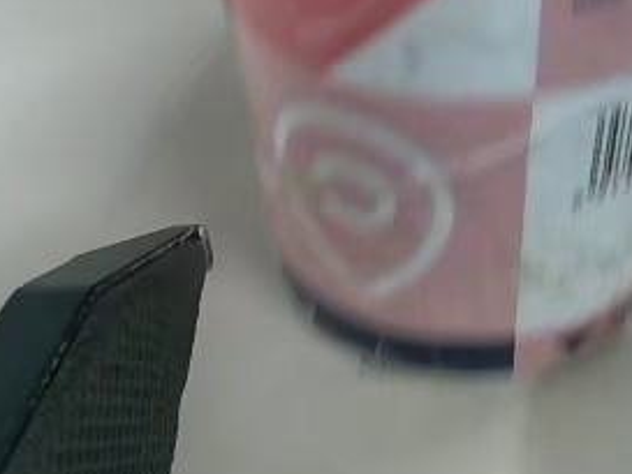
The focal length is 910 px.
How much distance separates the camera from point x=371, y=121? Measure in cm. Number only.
10.2
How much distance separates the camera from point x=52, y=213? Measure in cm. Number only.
16.3
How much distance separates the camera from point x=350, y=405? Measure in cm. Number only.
12.7
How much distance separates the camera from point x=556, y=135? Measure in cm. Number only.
9.9
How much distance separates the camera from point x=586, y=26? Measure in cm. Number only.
9.0
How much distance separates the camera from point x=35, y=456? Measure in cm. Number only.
6.9
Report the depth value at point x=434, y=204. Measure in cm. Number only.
10.8
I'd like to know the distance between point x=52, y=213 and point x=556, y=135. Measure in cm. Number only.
9.5
